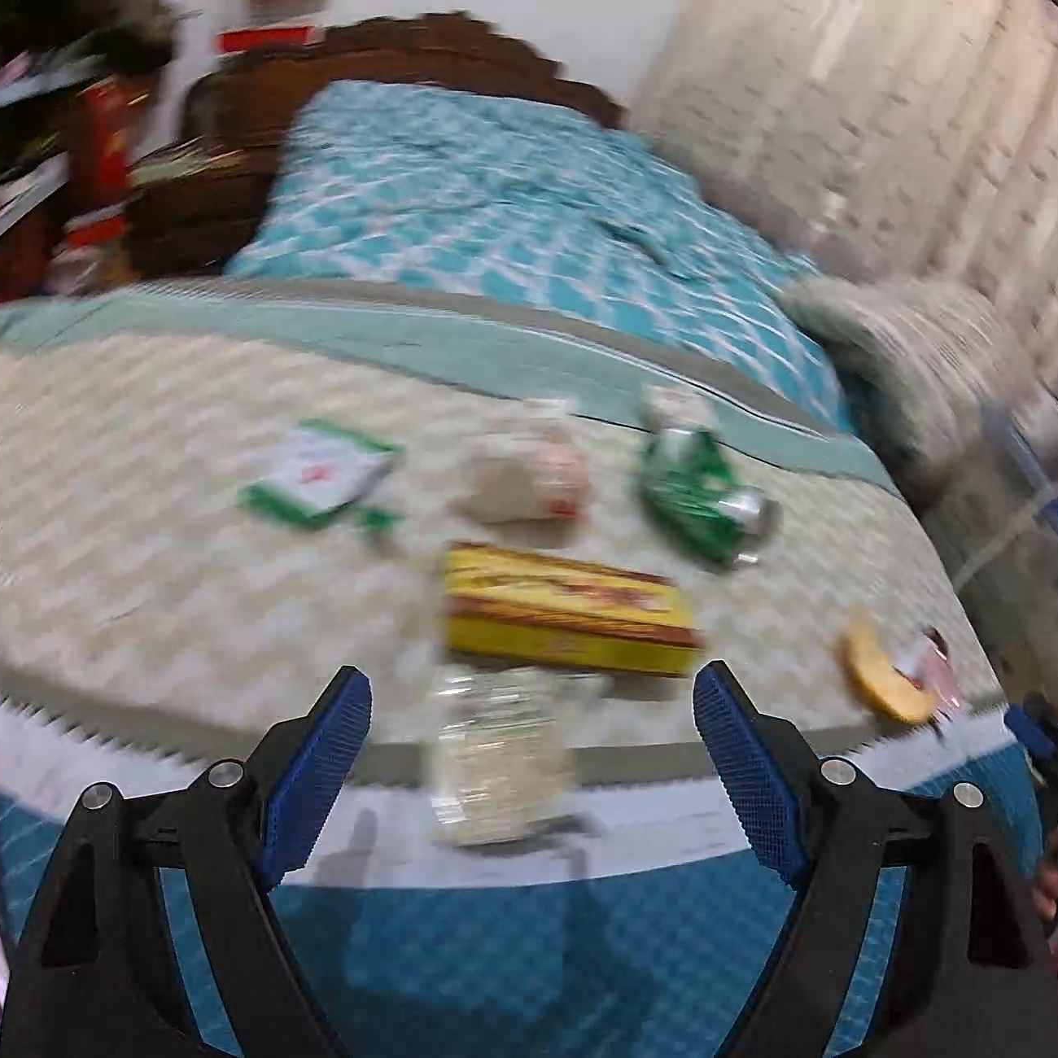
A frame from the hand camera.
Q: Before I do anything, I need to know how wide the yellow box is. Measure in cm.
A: 5.3 cm
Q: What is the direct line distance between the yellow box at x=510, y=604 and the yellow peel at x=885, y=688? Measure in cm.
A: 27.4 cm
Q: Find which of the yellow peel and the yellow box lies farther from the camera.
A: the yellow peel
